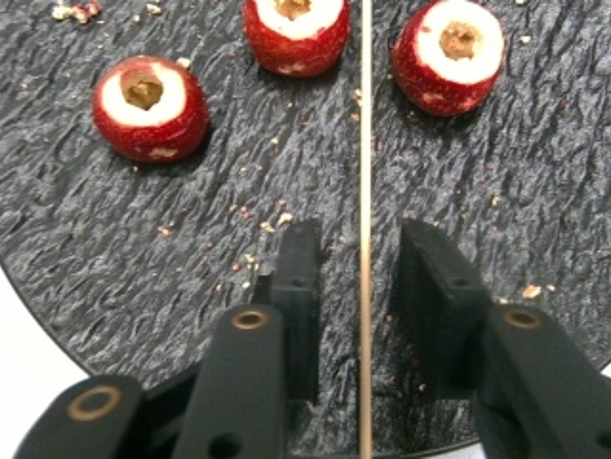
Depth-wise, the spot at pixel (505, 318) or the plate at (583, 192): which comes first?
=> spot at pixel (505, 318)
Between the skewer at (365, 144) and the plate at (583, 192), what's the distance in mm? Roughly is fine.
=> 64
Next, the distance between the spot at pixel (294, 268) and the spot at pixel (505, 318). I need it in mm. Roughly is fine.
=> 38
Do you think the spot at pixel (294, 268) or the spot at pixel (377, 69) is closer to the camera?
=> spot at pixel (294, 268)
Give me the range from the camera to the spot at pixel (193, 21). I need it in mm. Roughly is fine.
=> 132
Estimate how far from the lens the spot at pixel (197, 310) is. I need it in mm. Roughly is fine.
=> 110
Does the skewer at (365, 144) lie beyond 240 mm of the camera? (yes/no)
=> No
